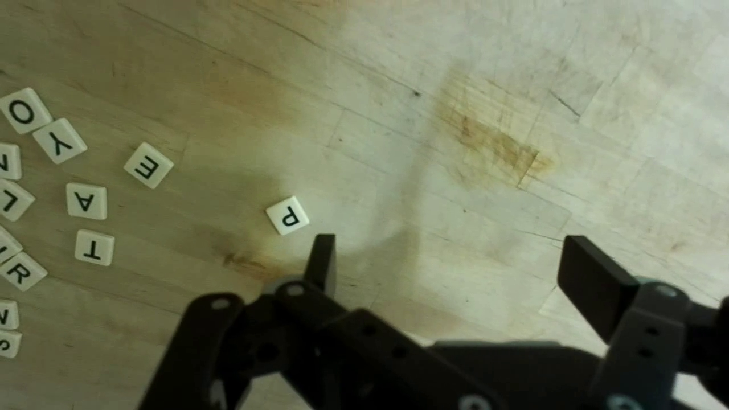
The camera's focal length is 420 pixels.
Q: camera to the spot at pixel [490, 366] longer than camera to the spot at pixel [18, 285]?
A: No.
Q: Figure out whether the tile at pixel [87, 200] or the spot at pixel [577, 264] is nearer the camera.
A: The spot at pixel [577, 264] is closer to the camera.
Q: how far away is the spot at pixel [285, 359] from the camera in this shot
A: Looks like 12 centimetres.
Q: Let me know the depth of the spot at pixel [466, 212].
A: About 25 centimetres.
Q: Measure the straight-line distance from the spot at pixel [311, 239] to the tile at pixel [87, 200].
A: It's about 12 centimetres.
